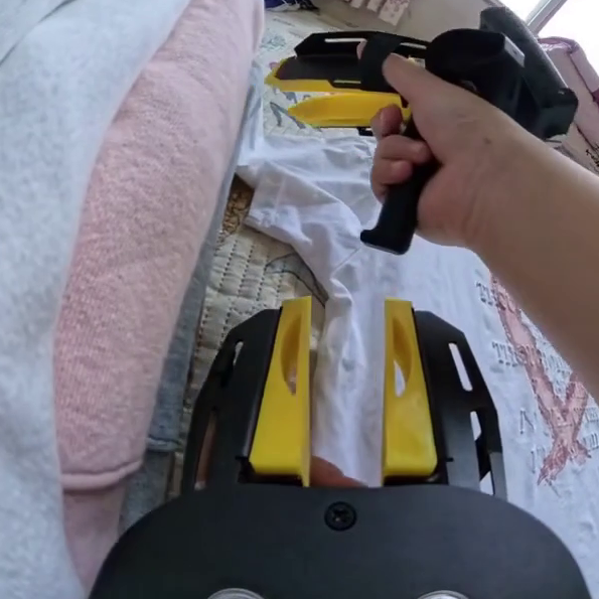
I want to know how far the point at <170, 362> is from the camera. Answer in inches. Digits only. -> 4.5
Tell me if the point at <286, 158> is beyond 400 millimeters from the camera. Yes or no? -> No
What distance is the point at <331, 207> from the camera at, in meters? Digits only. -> 0.245
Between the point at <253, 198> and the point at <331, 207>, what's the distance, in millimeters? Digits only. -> 70
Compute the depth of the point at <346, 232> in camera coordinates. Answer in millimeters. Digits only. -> 230
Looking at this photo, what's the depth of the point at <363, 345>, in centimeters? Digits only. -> 19.6
